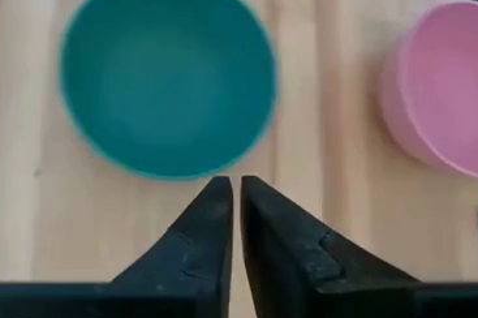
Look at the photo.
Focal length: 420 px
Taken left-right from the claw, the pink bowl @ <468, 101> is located 25.5 cm to the right.
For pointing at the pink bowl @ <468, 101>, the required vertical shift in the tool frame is down.
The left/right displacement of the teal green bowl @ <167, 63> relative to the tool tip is 3.9 cm to the left.
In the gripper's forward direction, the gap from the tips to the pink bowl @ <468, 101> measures 30.5 cm.
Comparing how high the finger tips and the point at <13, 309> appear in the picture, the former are higher.
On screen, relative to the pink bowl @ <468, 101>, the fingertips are lower.
